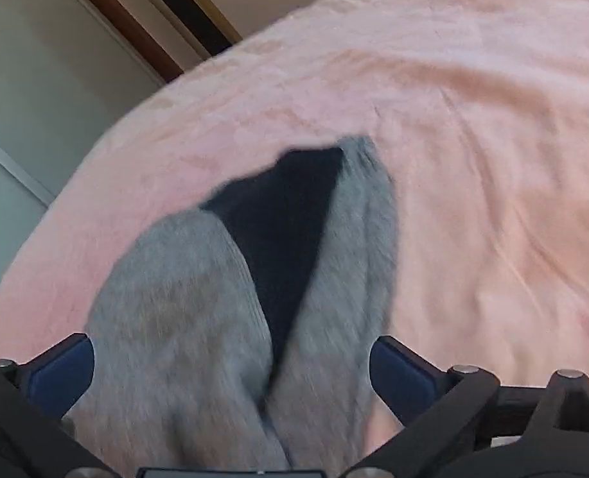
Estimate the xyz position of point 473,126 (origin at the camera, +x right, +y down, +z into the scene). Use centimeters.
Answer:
(10.3, -6.3, 25.4)

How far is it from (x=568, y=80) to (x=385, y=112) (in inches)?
5.31

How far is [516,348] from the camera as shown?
160 millimetres

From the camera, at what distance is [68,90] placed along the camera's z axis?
120.8 centimetres

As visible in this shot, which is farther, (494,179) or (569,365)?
(494,179)

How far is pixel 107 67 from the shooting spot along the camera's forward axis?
4.520 feet

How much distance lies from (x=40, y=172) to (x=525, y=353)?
1.153 metres

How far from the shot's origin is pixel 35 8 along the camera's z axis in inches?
45.94

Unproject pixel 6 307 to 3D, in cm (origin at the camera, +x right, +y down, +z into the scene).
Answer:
(-37.1, 9.2, 53.9)

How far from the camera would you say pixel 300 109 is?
0.409 m

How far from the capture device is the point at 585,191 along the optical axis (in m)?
0.177

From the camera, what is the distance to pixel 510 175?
0.212 meters

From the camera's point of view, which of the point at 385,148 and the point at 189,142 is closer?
the point at 385,148

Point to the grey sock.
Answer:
[187,312]

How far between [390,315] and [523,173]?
0.305 feet

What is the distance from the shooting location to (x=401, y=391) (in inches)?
4.42

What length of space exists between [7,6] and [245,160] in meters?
1.194
